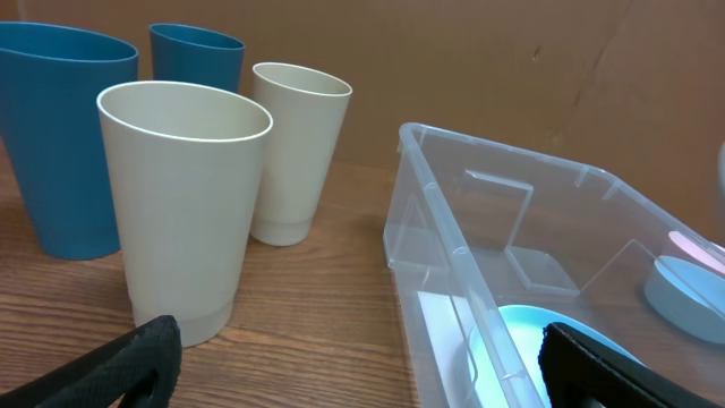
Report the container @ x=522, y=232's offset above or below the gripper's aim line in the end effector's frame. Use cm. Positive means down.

17.2

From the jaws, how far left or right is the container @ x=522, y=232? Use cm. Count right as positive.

20.7

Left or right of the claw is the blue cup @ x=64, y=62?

left

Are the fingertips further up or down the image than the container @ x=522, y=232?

down

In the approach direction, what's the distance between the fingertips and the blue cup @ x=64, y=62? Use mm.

166

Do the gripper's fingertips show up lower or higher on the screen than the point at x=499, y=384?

higher

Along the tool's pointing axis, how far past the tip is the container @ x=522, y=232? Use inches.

13.6

